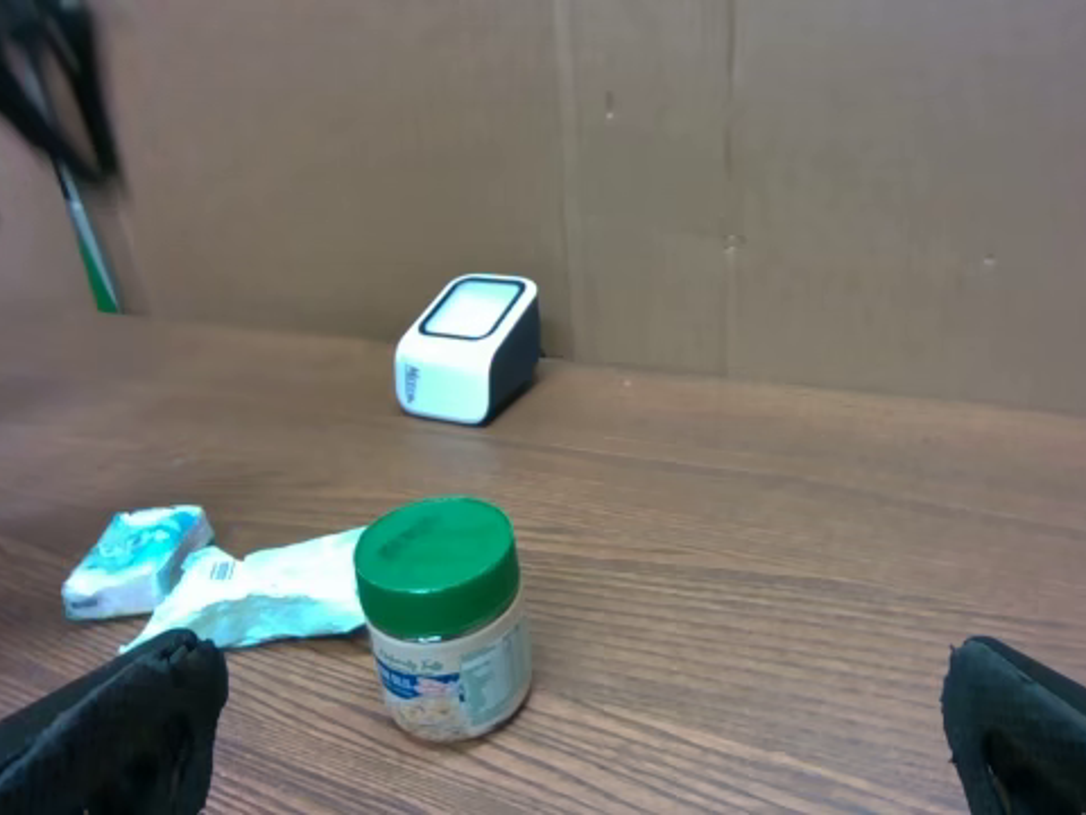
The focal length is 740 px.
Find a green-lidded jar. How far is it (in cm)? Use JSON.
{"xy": [435, 558], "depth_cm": 29.2}
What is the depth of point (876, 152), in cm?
53.5
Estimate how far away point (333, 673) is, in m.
0.35
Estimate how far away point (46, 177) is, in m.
0.97
